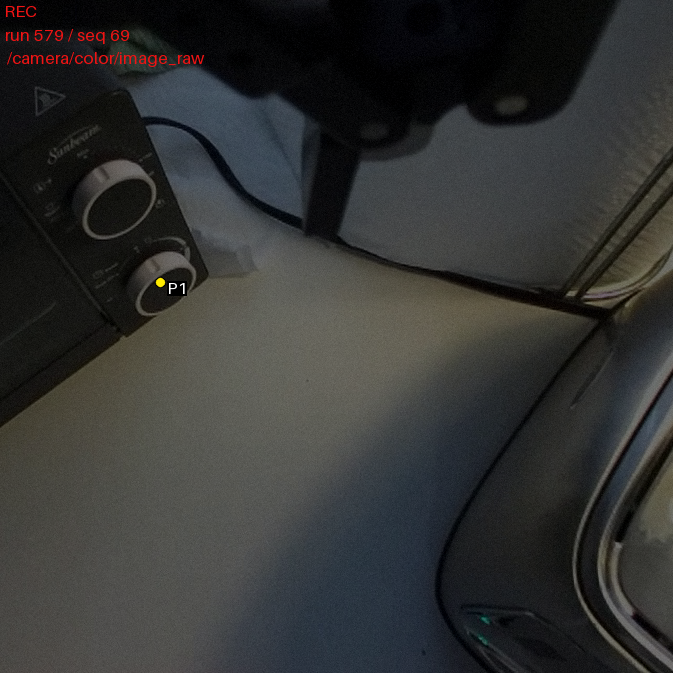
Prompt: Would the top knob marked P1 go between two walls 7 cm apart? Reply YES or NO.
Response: YES

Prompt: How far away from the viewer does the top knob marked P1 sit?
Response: 44.2 cm

